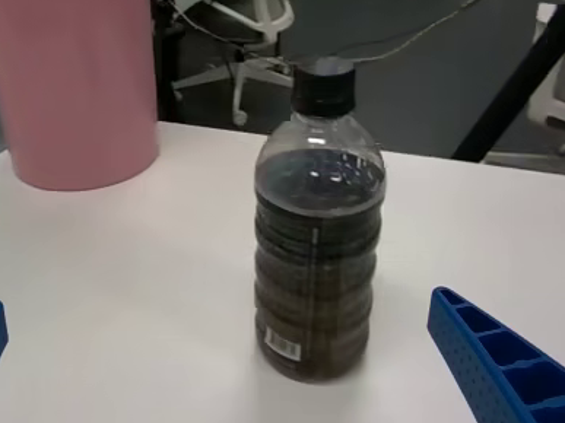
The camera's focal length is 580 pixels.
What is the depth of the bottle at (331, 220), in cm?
30.1
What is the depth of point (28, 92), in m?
0.483
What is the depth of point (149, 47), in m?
0.535
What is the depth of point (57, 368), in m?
0.348
